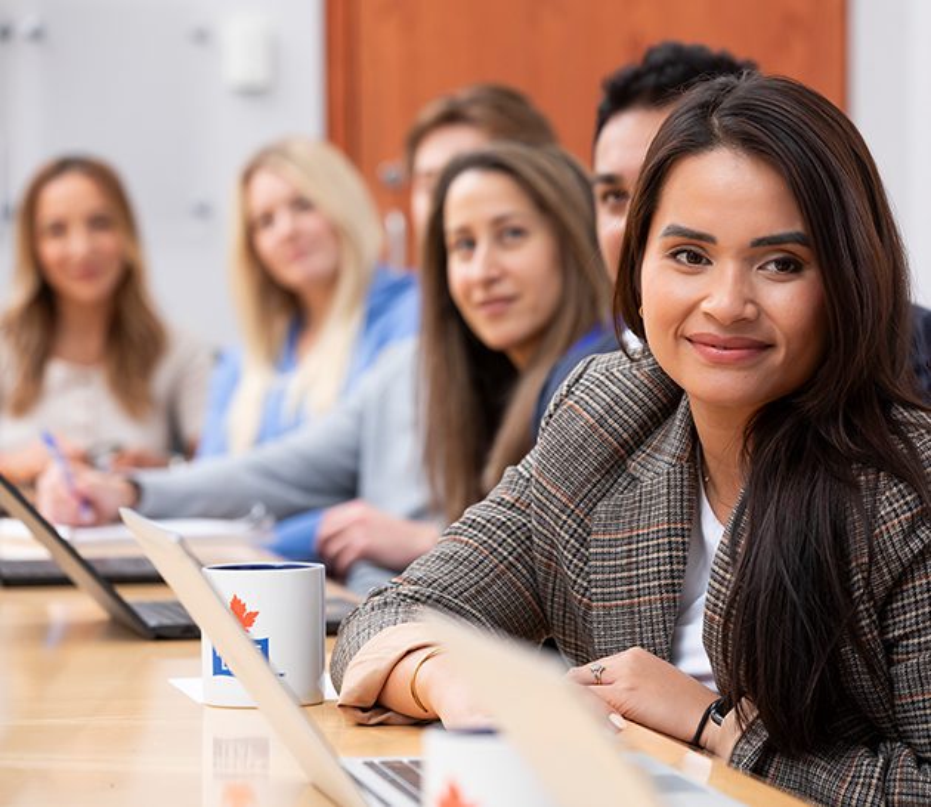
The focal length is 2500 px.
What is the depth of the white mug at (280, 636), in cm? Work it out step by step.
Edges: (251, 563), (251, 708)
Real size: about 8.5 cm
Size in the image = 708 - 563 = 145 px
Depth = focal length * real size / size in the image = 2500 * 8.5 / 145 = 146.6 cm
